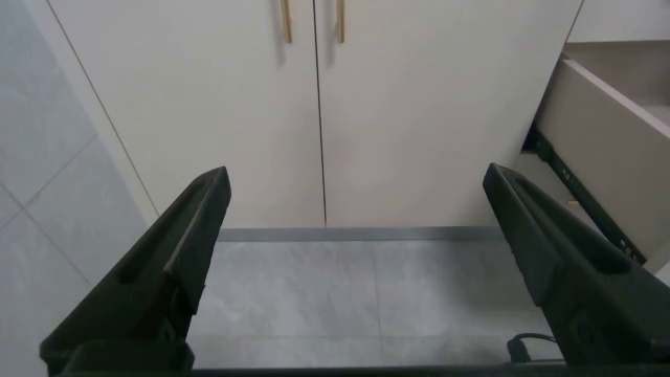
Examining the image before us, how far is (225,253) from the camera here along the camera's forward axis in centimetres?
97.1

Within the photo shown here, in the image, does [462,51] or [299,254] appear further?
[299,254]

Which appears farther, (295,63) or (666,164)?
(295,63)

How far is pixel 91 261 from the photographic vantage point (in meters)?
0.67

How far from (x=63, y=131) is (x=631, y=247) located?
91.5 centimetres

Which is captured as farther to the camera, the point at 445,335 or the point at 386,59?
the point at 445,335

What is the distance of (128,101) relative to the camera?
627mm

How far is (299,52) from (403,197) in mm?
408

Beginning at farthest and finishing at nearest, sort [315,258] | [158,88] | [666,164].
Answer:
[315,258] → [158,88] → [666,164]

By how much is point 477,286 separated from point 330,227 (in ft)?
1.35

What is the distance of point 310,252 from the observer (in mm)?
968

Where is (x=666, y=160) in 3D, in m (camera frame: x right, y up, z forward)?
(0.410, 0.042, 0.415)

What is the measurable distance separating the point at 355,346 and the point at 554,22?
0.74 metres

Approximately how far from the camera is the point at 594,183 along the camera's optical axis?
1.759ft

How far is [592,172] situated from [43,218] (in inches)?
35.39

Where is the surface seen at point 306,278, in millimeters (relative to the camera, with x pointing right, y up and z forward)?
(-74, -223, 912)

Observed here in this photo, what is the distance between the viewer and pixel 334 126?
0.68m

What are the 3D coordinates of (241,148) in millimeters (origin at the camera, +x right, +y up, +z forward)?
(-192, 96, 707)

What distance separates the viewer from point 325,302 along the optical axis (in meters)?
0.86

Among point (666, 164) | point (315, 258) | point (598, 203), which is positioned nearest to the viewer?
point (666, 164)

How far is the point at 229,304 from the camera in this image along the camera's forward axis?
859 mm

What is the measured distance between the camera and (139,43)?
55.9 centimetres

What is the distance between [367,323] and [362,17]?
65.4cm
